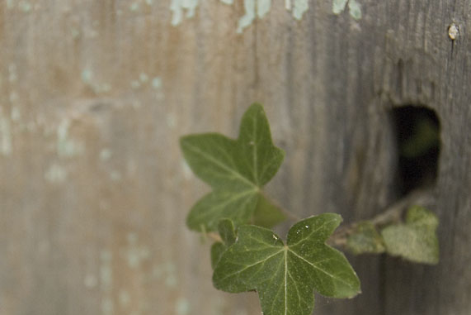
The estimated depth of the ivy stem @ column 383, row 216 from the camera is 21.9 cm.
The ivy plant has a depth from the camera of 19.2 cm.
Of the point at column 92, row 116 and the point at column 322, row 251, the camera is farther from the point at column 92, row 116.
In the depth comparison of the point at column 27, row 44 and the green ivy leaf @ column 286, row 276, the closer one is the green ivy leaf @ column 286, row 276.
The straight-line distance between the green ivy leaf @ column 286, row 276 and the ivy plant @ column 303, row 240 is 1.1 cm.
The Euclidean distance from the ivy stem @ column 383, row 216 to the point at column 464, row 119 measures 3.7 cm.
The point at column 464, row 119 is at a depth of 21.2 cm.
